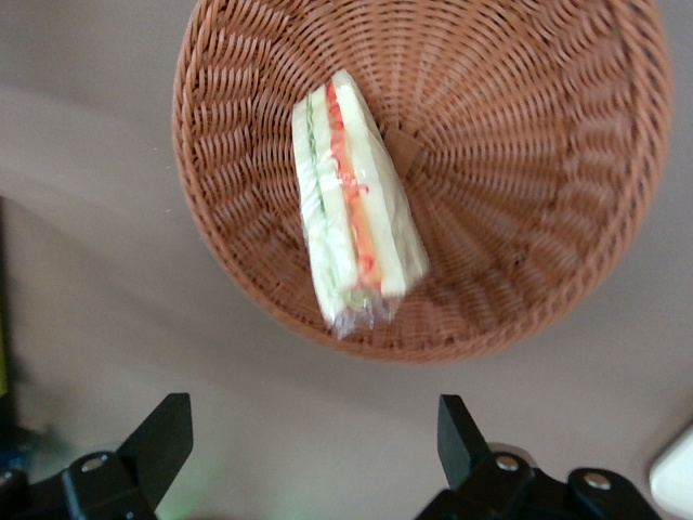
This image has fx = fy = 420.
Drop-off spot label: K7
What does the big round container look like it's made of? It seems to be made of woven brown wicker or a similar wicker-like material.
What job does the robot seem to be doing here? Picking or placing a wrapped sandwich
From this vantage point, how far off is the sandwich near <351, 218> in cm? The depth is 22.3cm.
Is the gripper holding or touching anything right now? No, its two black jaws are open and don't appear to be holding anything.
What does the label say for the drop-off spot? K7
